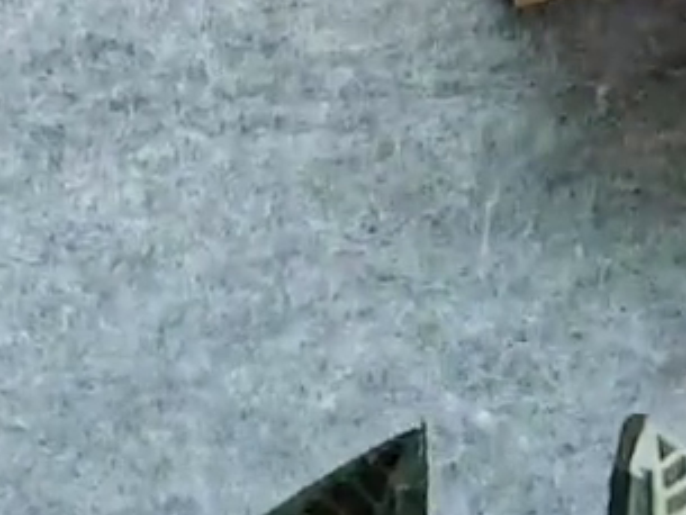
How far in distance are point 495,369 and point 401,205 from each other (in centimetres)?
2.9

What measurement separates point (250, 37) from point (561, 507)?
0.286ft

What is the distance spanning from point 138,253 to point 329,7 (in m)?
0.049

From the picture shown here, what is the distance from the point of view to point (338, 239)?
157mm

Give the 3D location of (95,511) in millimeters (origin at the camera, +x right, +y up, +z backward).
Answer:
(-36, -38, -156)

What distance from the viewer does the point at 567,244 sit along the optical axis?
15.1cm

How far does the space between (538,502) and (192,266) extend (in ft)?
0.208

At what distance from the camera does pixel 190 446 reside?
6.12 inches

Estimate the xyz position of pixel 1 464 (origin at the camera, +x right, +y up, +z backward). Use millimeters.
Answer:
(-51, -31, -160)

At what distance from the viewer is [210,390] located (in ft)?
0.514

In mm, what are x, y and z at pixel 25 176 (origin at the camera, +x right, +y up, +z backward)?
(-49, 13, -169)

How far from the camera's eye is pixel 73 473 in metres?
0.158

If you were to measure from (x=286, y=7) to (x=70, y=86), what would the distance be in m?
0.037

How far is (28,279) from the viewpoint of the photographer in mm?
165

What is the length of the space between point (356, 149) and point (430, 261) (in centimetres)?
2.1

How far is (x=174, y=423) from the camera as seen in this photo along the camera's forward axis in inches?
6.16

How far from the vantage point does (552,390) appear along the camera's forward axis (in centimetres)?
14.7

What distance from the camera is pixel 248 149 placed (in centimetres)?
16.3
